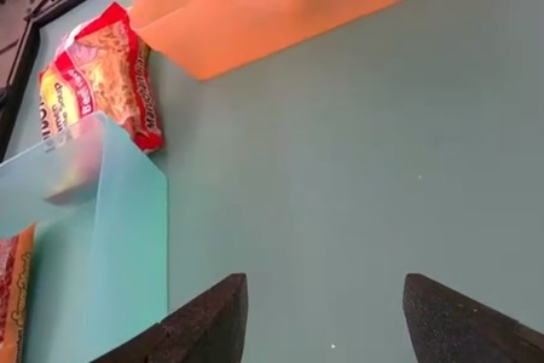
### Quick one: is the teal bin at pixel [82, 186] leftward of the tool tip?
yes

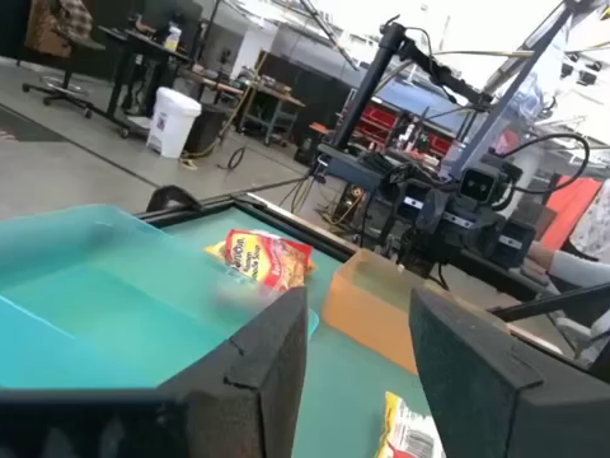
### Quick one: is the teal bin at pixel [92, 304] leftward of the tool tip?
yes

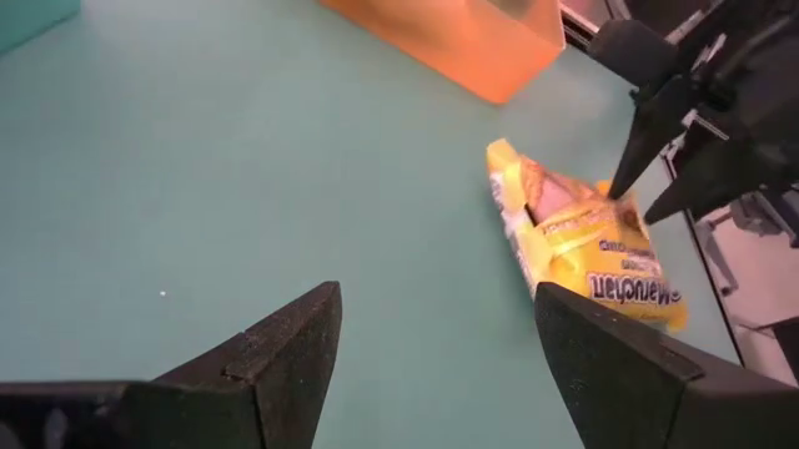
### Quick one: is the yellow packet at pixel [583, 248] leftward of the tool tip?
no

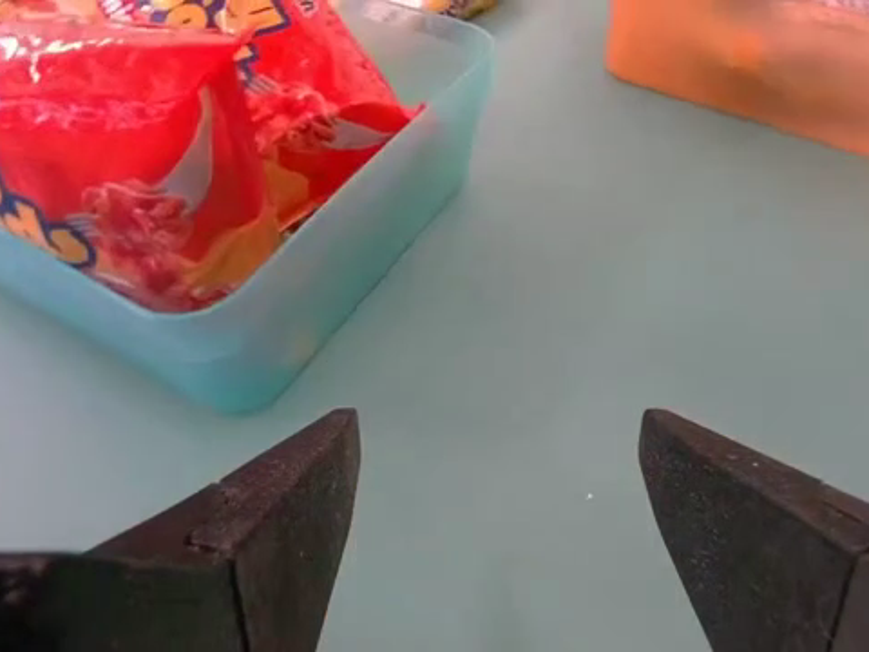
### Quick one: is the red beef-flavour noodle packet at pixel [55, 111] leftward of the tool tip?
yes

